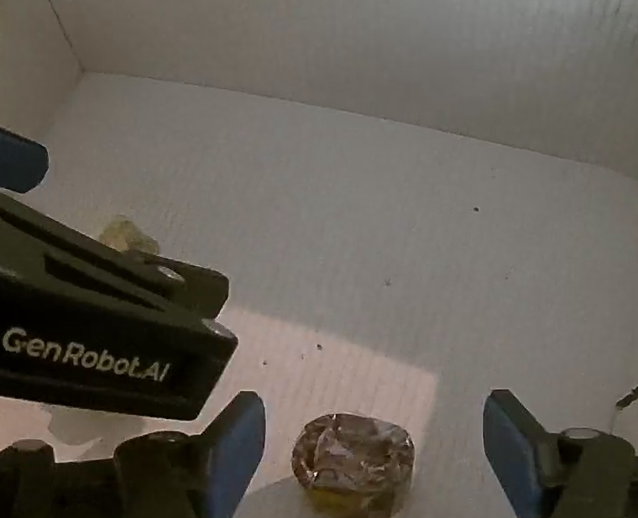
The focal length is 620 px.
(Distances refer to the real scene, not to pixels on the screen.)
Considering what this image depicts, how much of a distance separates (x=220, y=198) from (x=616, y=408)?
167 millimetres

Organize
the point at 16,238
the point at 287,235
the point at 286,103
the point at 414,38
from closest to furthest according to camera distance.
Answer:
1. the point at 16,238
2. the point at 414,38
3. the point at 287,235
4. the point at 286,103

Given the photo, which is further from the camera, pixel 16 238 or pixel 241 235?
pixel 241 235

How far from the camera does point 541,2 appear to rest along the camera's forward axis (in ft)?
0.586

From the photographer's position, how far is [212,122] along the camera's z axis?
0.264m

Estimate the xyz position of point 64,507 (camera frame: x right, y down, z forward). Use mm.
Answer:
(-36, 34, 78)

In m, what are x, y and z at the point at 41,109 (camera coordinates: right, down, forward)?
(-0.129, -0.068, 0.265)

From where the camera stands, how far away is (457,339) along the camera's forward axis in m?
0.212

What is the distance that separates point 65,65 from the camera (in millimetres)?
273

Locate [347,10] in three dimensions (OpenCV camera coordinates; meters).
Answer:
(0.009, -0.087, 0.210)

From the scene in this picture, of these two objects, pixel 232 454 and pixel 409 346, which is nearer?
pixel 232 454

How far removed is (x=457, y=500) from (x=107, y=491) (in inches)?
5.38

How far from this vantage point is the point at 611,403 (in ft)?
0.638

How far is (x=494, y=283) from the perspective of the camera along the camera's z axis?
0.720ft

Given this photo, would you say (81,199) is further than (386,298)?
Yes

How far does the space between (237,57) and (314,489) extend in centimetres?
17.1

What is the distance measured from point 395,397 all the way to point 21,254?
14.3cm

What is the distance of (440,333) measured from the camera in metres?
0.214

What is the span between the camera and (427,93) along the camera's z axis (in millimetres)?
233

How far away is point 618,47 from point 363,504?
164mm

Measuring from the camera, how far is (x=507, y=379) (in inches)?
8.03

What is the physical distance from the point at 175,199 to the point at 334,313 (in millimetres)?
81

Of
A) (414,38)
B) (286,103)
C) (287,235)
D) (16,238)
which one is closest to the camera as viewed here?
(16,238)
